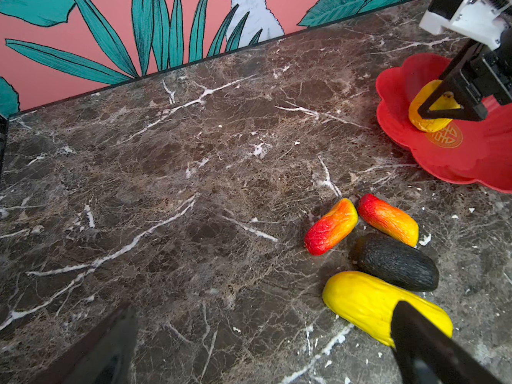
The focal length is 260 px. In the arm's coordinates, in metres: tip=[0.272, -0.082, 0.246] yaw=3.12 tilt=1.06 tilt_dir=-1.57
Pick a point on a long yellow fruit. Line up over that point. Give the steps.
Long yellow fruit: at (360, 297)
Where the gripper would land: (271, 343)
Gap right in the image ~ 0.094 m
Gap up in the image ~ 0.035 m
Image right, in the arm's axes = (cos(yaw), sin(yaw)) = (cos(3.12), sin(3.12)) = (-1.000, 0.022)
Image up, in the arm's axes = (-sin(yaw), cos(yaw)) = (-0.022, -1.000)
Move = gap right * image right + gap up * image up = 0.094 * (-1.000, 0.022) + 0.035 * (-0.022, -1.000) = (-0.095, -0.033) m
Target = tip + move = (0.272, -0.082) + (-0.095, -0.033) = (0.177, -0.115) m
Length of the move = sqrt((-0.095)**2 + (-0.033)**2) = 0.101 m
Lined up to begin with (within 0.02 m)? 0.101 >= 0.02, so no
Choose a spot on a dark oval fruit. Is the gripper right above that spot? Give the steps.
Dark oval fruit: at (381, 256)
Where the gripper would land: (271, 343)
Gap right in the image ~ 0.126 m
Gap up in the image ~ 0.075 m
Image right, in the arm's axes = (cos(yaw), sin(yaw)) = (cos(3.12), sin(3.12)) = (-1.000, 0.022)
Image up, in the arm's axes = (-sin(yaw), cos(yaw)) = (-0.022, -1.000)
Move = gap right * image right + gap up * image up = 0.126 * (-1.000, 0.022) + 0.075 * (-0.022, -1.000) = (-0.128, -0.072) m
Target = tip + move = (0.272, -0.082) + (-0.128, -0.072) = (0.144, -0.154) m
Length of the move = sqrt((-0.128)**2 + (-0.072)**2) = 0.147 m
Lined up (within 0.02 m)? 0.147 >= 0.02, so no
